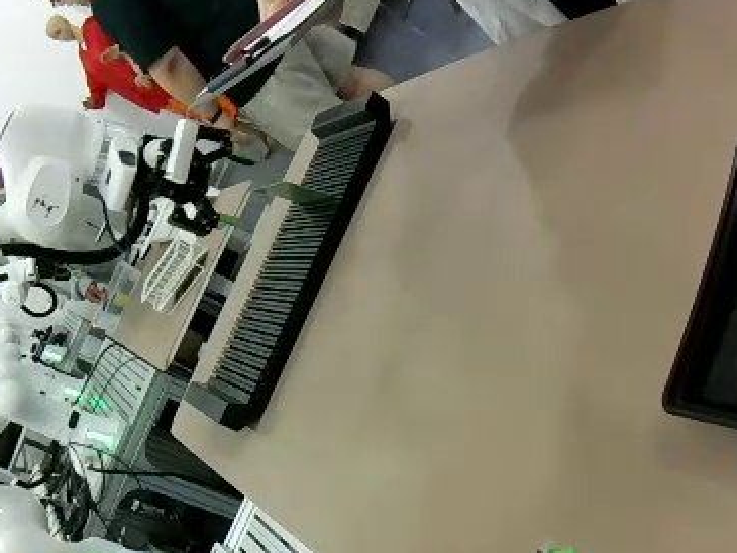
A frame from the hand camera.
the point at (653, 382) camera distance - 0.439 metres
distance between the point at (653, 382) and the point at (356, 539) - 0.311 metres
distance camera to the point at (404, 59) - 3.598 metres
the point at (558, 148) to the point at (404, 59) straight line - 3.117 metres
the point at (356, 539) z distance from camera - 0.616 metres
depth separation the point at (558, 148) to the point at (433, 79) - 0.297 metres
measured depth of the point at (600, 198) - 0.564 metres
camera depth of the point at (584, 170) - 0.595 metres
